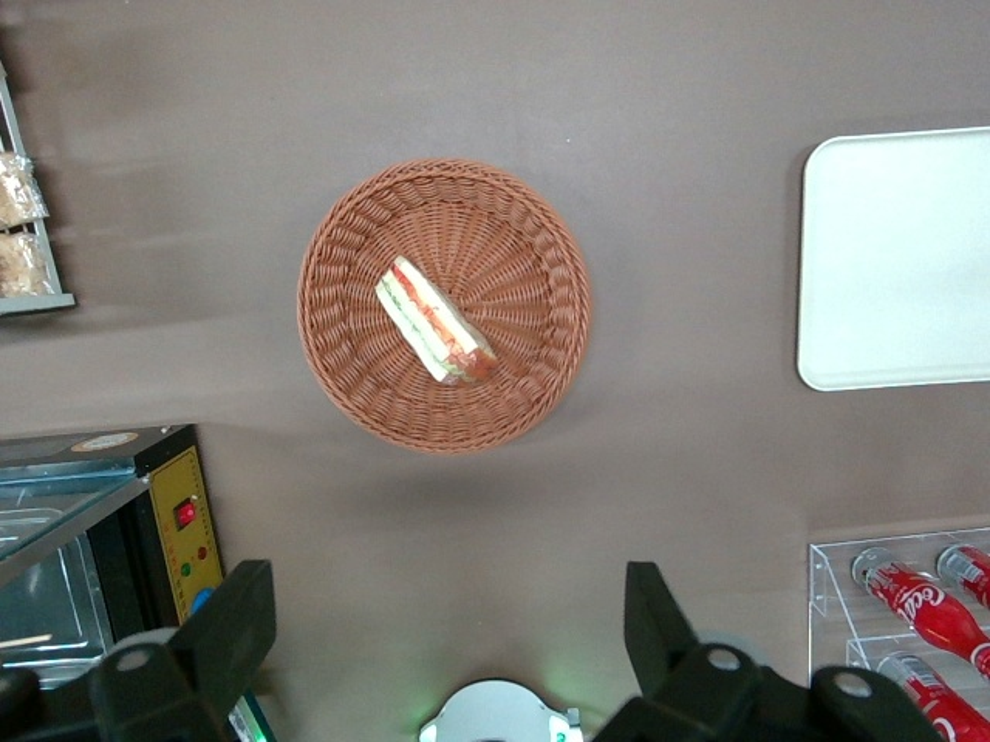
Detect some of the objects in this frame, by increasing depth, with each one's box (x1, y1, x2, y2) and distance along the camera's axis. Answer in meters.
1. wrapped sandwich: [376, 257, 498, 383], 0.539 m
2. black and yellow machine: [0, 425, 272, 739], 0.549 m
3. red soda bottle: [877, 652, 990, 742], 0.587 m
4. packaged bread: [0, 232, 53, 297], 0.620 m
5. red soda bottle: [852, 547, 990, 679], 0.620 m
6. round wicker basket: [297, 159, 589, 453], 0.625 m
7. white tray: [798, 127, 990, 391], 0.632 m

